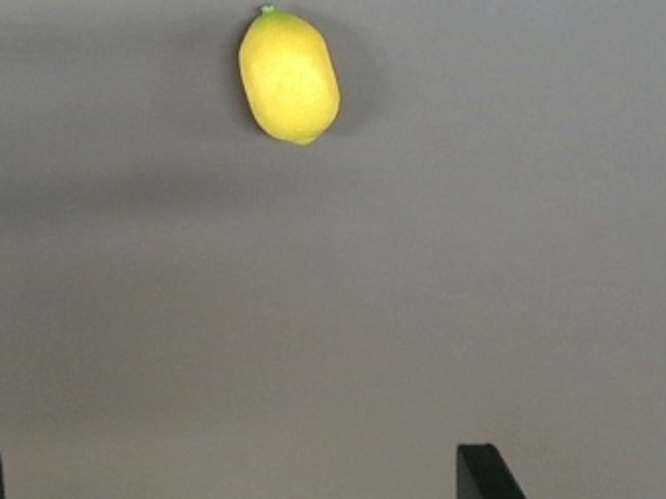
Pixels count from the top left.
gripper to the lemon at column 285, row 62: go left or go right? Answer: right
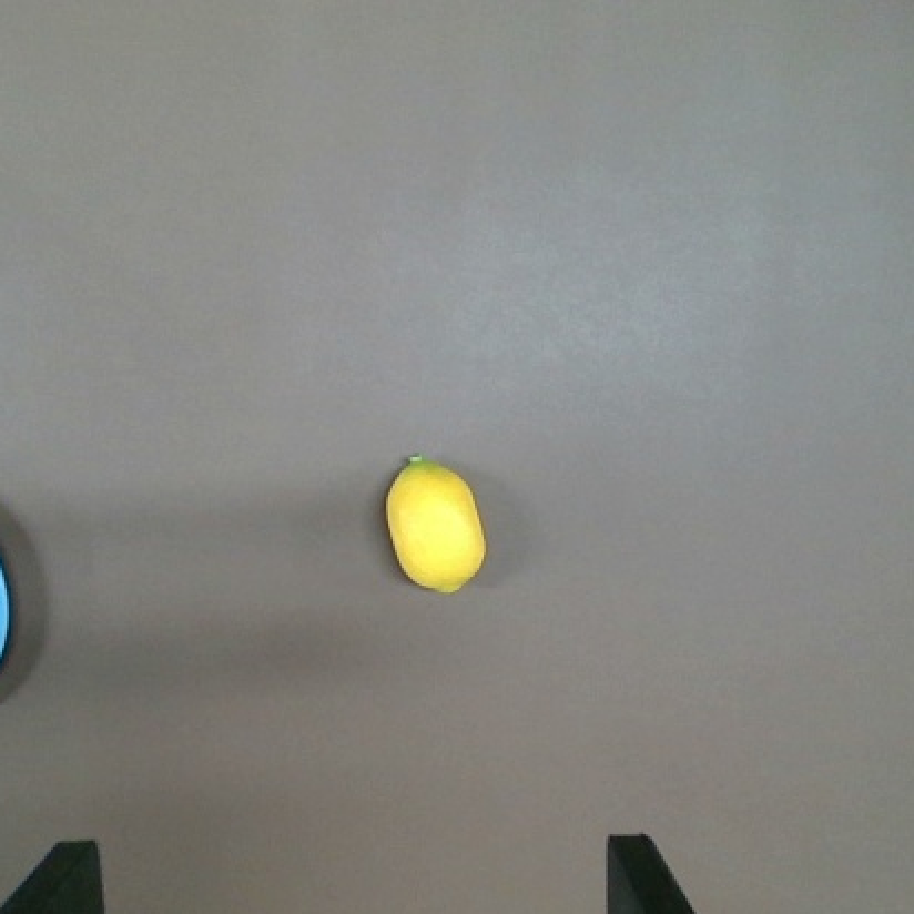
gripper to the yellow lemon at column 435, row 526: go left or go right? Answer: right
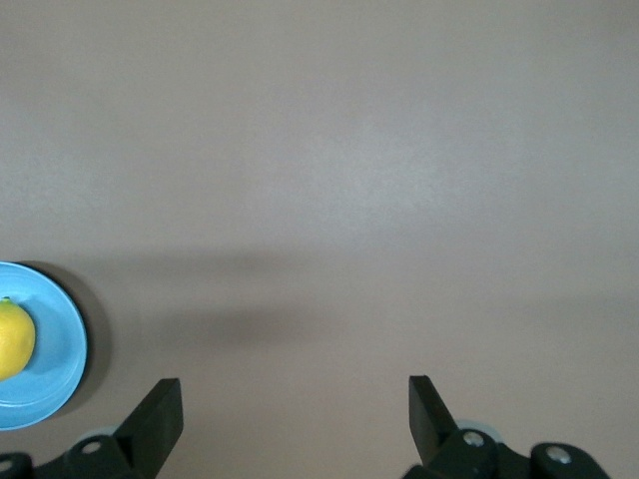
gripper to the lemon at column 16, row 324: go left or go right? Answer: left
